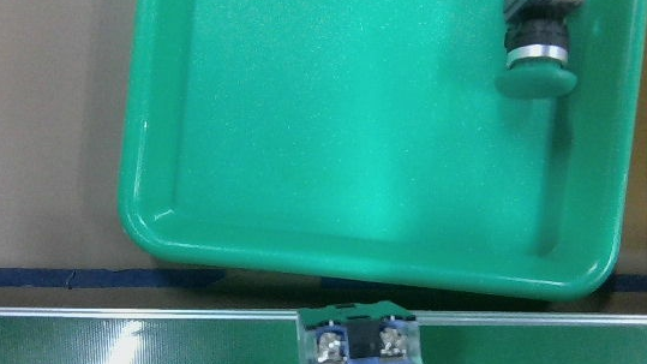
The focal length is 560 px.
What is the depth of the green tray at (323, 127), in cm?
27.6
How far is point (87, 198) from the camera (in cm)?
29.4
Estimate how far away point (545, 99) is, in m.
0.299
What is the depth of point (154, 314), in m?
0.233
